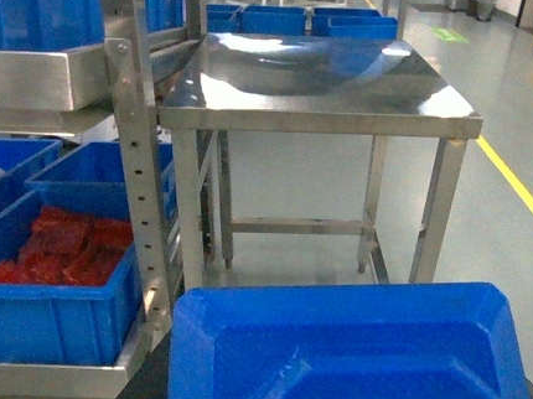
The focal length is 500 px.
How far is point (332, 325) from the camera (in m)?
0.064
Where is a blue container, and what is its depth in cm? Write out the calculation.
Position in the image: (312, 393)
Edge pixels: (169, 391), (527, 391)
Span in the image = 527 - 169 = 358 px
True span ~ 4.6 cm
Depth = focal length * true span / span in the image = 500 * 4.6 / 358 = 6.4 cm
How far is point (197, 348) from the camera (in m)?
0.063
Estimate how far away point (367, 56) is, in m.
1.223
